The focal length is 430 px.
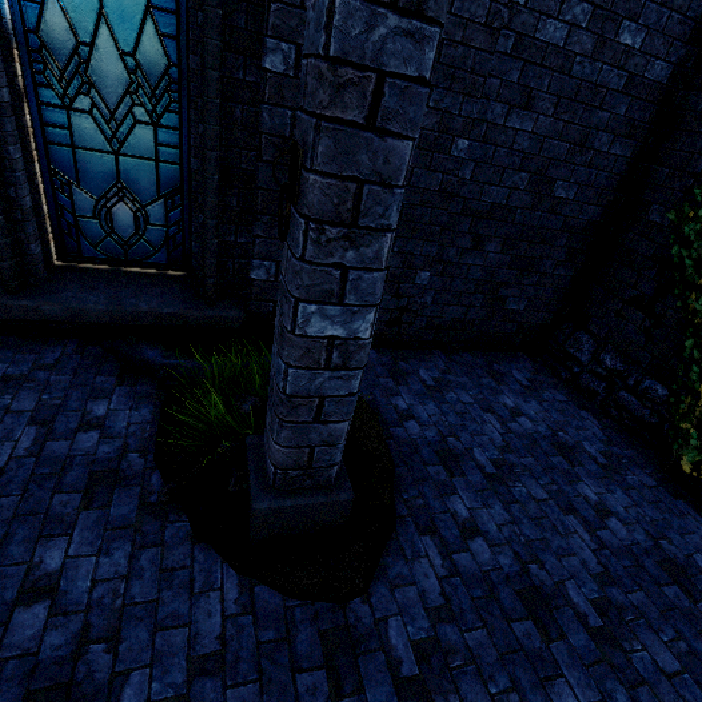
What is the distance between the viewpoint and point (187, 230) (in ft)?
16.1

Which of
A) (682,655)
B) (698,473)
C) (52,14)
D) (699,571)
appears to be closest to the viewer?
(682,655)

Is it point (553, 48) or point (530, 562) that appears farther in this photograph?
point (553, 48)

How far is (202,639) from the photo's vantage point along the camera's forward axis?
7.94 feet

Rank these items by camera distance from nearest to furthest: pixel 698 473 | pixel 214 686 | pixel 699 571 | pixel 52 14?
pixel 214 686, pixel 699 571, pixel 52 14, pixel 698 473

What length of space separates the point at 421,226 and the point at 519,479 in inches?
120

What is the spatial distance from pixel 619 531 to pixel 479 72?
15.3 ft

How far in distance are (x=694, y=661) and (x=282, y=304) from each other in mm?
3737

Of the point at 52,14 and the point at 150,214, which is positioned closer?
the point at 52,14

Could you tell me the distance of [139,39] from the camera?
401 cm

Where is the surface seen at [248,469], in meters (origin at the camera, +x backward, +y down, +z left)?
(-3.00, 0.84, 0.71)

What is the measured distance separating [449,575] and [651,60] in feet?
19.1

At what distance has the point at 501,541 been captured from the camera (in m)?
3.41

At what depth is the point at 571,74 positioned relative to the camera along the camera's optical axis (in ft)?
15.4

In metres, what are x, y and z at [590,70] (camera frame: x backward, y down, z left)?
(-4.72, -3.00, -2.59)

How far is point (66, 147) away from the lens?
4267 millimetres

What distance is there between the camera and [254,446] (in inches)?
125

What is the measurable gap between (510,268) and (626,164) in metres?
1.84

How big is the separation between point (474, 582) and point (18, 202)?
5003 mm

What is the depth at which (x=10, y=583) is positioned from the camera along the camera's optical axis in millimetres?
2525

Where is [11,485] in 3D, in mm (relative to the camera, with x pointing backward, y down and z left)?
(-3103, 974, 2426)

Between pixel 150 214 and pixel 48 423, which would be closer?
pixel 48 423

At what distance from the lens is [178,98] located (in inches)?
169
